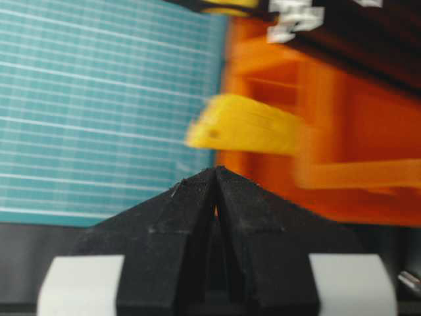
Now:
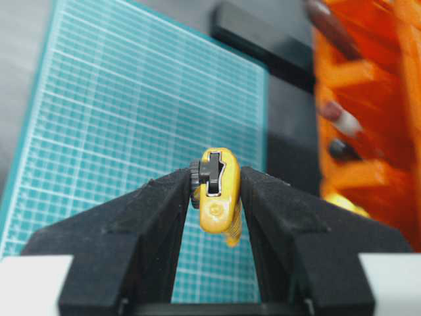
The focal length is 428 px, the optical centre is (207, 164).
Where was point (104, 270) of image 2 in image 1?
on the gripper
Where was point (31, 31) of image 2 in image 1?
out of view
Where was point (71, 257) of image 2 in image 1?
on the gripper
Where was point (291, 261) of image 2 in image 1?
on the gripper
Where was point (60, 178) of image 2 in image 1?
out of view
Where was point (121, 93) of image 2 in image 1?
out of view
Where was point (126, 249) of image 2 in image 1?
on the gripper
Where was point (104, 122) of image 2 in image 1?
out of view
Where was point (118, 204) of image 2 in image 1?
on the gripper
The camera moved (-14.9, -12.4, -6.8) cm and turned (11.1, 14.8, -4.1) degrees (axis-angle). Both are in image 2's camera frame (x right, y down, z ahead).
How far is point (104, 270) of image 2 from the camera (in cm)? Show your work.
Same point in image 1: it moves with the camera, so can't triangulate
Depth by eye ≈ 7.8 cm
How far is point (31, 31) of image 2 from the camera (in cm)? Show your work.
Same point in image 1: out of view, so can't triangulate
Depth by eye ≈ 43.9 cm
